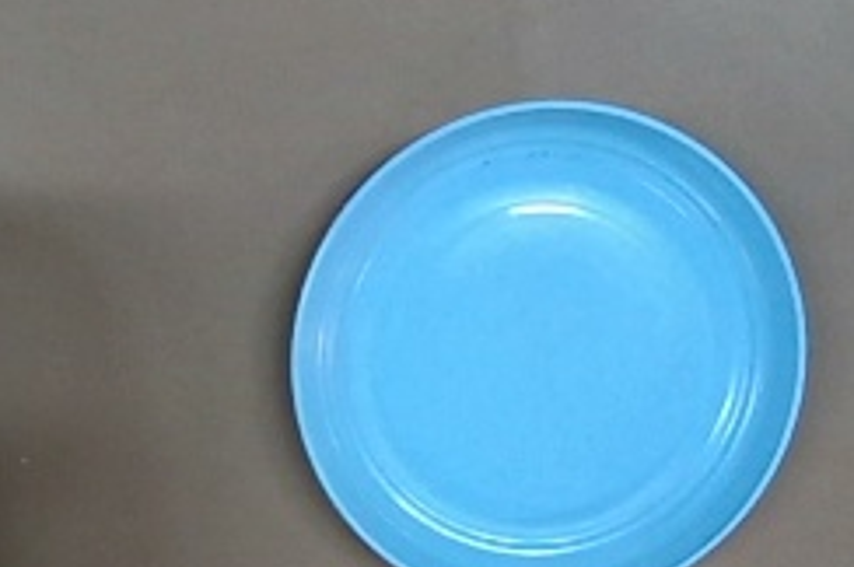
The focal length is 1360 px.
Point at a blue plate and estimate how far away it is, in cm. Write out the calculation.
Position in the image: (551, 316)
Endpoints: (295, 357), (803, 357)
Span in the image = 803 - 295 = 508 px
Physical span ≈ 19.9 cm
Depth = focal length * physical span / span in the image = 1360 * 19.9 / 508 = 53.3 cm
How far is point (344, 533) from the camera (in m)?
0.56
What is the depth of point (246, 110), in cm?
52.3
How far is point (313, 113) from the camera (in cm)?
52.4
